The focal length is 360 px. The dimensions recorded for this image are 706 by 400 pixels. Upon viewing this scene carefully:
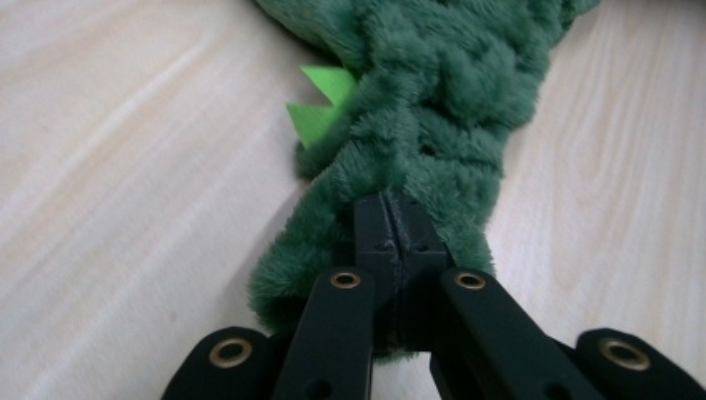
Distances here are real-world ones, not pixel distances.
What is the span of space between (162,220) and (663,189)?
19.2 centimetres

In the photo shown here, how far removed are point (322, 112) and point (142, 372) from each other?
0.279ft

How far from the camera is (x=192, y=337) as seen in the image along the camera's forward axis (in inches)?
3.82

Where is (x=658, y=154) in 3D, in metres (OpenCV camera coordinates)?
(0.135, -0.020, 0.158)

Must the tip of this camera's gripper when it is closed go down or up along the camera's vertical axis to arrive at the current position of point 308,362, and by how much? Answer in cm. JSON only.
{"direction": "down", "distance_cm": 1.6}

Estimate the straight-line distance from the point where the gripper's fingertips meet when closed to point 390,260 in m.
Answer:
0.04

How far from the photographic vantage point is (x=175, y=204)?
0.11 meters

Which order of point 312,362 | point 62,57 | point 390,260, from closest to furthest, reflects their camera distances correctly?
point 312,362 → point 390,260 → point 62,57

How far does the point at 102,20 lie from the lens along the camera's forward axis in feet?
0.44

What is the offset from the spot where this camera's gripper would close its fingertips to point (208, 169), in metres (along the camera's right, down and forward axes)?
(-0.057, -0.018, 0.004)

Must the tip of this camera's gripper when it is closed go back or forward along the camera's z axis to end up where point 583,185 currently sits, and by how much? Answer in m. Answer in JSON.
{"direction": "forward", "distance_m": 0.030}

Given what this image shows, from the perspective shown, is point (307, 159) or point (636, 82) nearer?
point (307, 159)

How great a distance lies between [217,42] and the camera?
14.1cm

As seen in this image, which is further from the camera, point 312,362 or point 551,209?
point 551,209

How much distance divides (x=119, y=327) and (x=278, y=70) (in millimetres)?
101

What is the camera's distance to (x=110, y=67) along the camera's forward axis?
127 millimetres

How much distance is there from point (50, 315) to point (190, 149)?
0.06 metres

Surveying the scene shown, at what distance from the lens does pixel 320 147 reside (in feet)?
0.34

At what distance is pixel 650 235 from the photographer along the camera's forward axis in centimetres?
13.9

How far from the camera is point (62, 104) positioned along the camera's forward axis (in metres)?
0.12

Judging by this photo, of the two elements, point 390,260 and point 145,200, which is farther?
point 145,200

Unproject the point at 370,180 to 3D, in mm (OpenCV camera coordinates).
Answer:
(5, -5, 95)

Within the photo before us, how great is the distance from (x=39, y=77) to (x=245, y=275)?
9.9cm

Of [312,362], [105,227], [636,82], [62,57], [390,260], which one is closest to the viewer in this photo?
[312,362]

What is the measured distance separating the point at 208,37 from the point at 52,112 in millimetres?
59

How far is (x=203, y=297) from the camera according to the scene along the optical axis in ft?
0.33

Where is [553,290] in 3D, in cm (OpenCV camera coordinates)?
(6.8, 3.1, 12.2)
